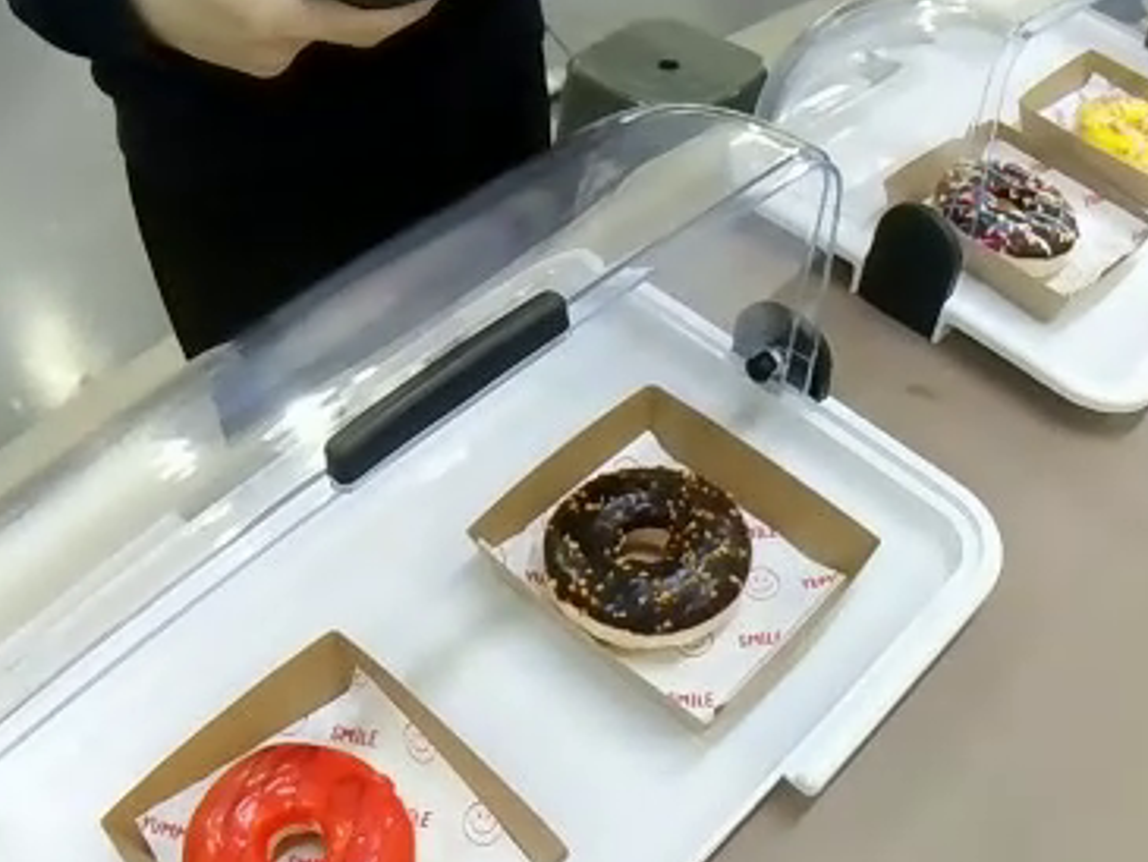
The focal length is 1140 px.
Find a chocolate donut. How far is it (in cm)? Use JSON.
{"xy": [643, 545], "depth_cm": 50.5}
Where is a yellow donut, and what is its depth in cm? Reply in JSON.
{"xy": [1127, 127], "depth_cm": 73.5}
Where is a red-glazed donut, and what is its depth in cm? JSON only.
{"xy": [294, 788], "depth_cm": 42.2}
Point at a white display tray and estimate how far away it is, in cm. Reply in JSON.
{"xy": [643, 791], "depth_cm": 46.9}
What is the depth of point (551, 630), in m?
0.508
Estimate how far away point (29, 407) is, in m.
1.694
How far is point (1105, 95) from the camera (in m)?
0.805
